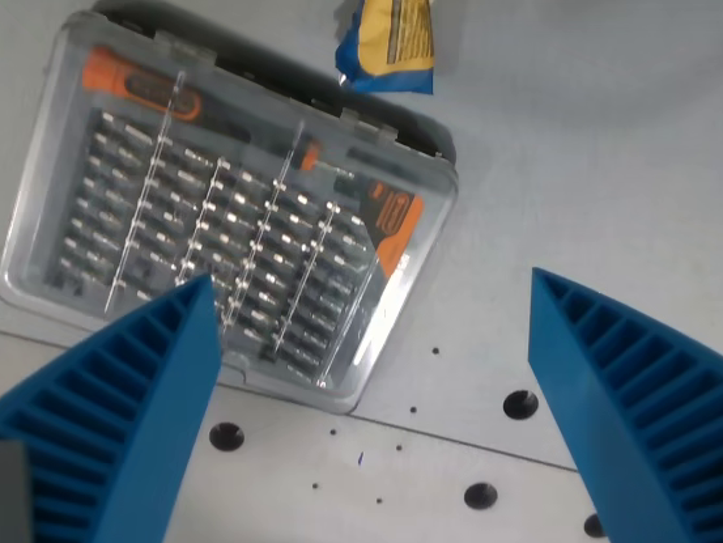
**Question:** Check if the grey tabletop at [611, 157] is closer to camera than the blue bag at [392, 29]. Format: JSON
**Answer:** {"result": false}

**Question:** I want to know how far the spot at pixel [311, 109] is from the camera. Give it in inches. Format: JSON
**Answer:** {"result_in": 13.0}

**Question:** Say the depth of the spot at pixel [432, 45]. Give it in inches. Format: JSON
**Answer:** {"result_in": 12.2}

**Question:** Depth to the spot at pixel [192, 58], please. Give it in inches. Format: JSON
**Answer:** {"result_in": 12.6}

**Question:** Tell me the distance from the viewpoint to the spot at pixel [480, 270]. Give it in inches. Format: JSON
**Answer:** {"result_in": 14.7}

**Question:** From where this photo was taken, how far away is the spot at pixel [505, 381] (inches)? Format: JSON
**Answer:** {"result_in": 15.7}

